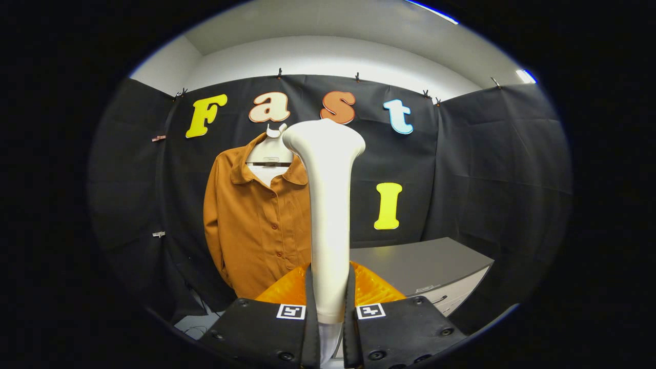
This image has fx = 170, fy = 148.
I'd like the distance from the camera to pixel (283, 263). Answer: In this image, the depth of pixel (283, 263) is roughly 42.3 centimeters.
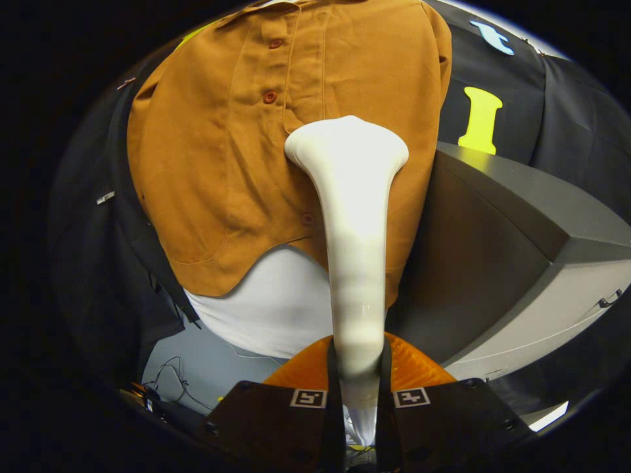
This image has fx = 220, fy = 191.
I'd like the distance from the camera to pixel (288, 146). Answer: In this image, the depth of pixel (288, 146) is roughly 17.6 centimeters.
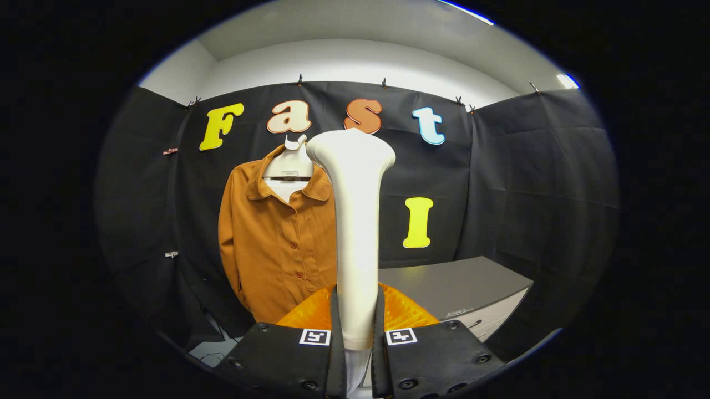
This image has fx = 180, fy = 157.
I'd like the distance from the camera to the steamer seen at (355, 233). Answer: In this image, the depth of the steamer seen at (355, 233) is roughly 11.3 centimeters.
